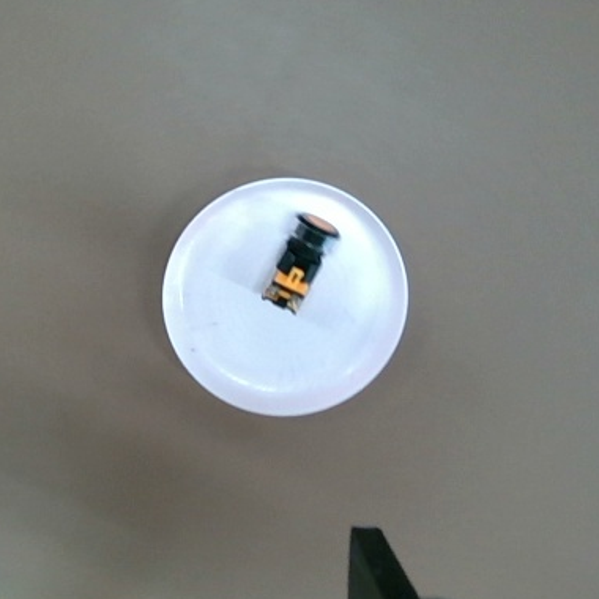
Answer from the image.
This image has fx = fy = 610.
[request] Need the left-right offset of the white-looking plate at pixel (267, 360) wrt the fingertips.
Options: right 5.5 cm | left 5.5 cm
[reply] right 5.5 cm
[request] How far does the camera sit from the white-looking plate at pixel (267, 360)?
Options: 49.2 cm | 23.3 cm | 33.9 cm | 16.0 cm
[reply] 49.2 cm
